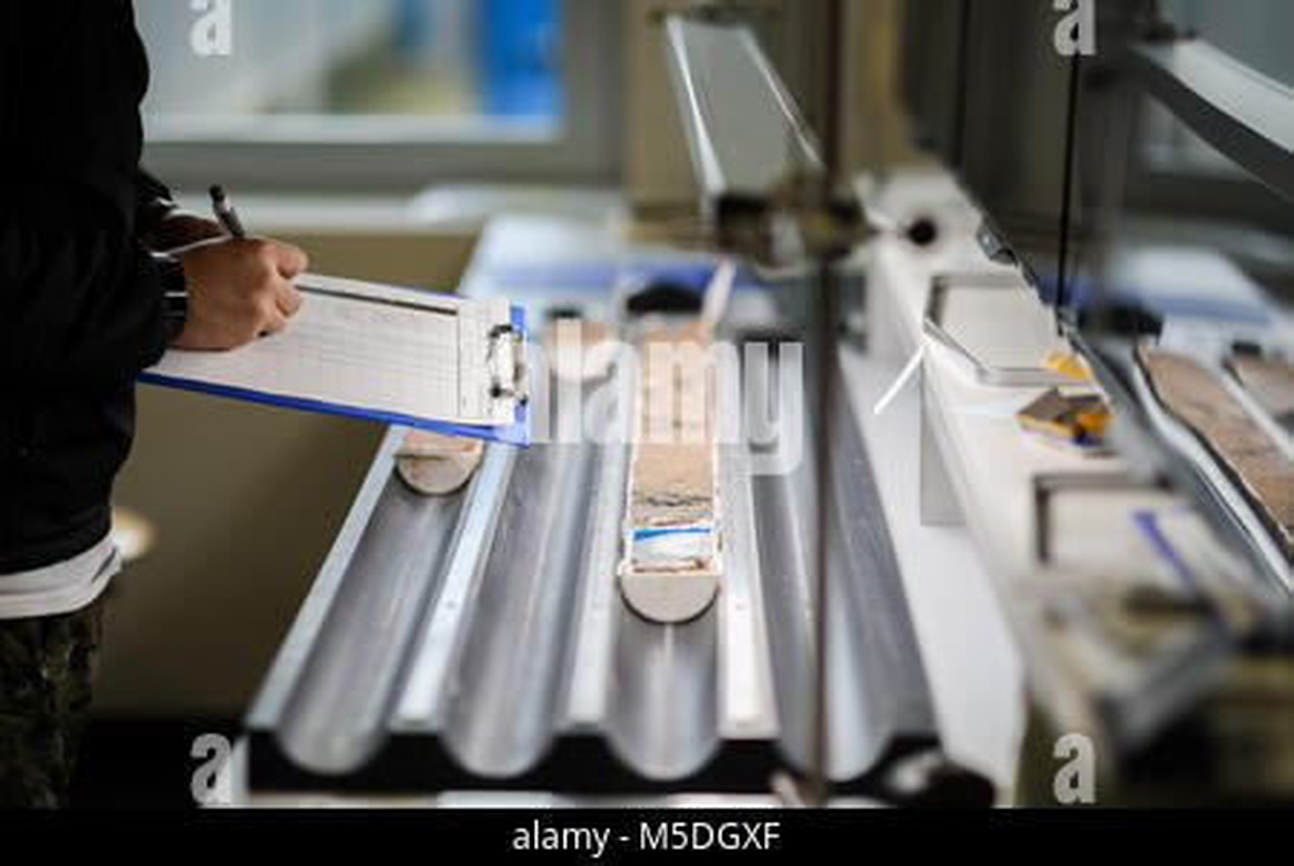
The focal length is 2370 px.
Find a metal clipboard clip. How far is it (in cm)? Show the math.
Pixel: (507, 363)
Endpoints: (504, 326), (513, 401)
Size in the image = sqrt((513 - 504)^2 + (401 - 326)^2) = 76 px
True size: about 5.8 cm
Depth = focal length * true size / size in the image = 2370 * 5.8 / 76 = 180.9 cm
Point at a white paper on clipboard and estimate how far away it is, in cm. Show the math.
Pixel: (375, 358)
Endpoints: (145, 372), (521, 355)
Size in the image = sqrt((521 - 145)^2 + (372 - 355)^2) = 376 px
True size: about 28.4 cm
Depth = focal length * true size / size in the image = 2370 * 28.4 / 376 = 179.0 cm
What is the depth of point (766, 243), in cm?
144.6
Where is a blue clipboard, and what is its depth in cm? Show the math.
Pixel: (306, 404)
Endpoints: (139, 381), (527, 407)
Size in the image = sqrt((527 - 139)^2 + (407 - 381)^2) = 389 px
True size: about 29.2 cm
Depth = focal length * true size / size in the image = 2370 * 29.2 / 389 = 177.9 cm
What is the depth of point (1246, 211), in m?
2.011
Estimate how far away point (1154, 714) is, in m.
1.217
